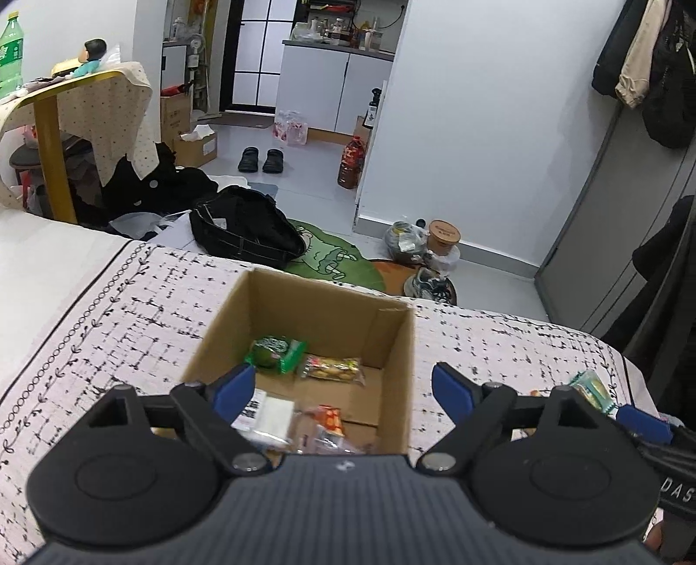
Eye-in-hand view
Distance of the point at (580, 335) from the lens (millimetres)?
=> 415
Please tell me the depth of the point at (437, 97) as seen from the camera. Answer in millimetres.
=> 1005
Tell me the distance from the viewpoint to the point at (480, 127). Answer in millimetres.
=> 1044
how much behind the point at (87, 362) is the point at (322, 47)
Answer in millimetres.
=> 1539
